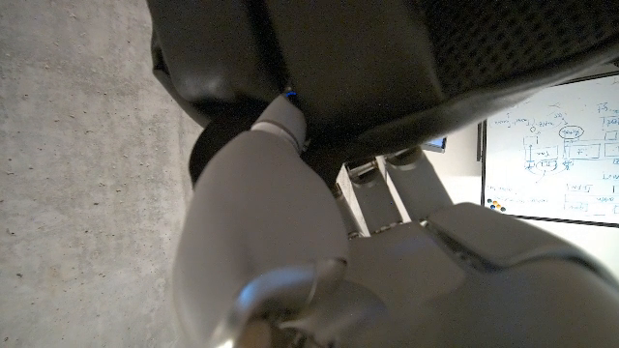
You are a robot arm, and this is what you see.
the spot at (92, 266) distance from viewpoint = 59.2cm
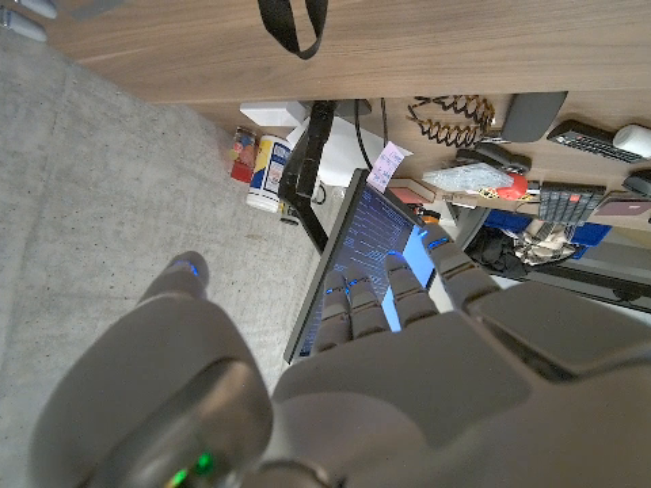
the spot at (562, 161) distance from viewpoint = 64.9cm
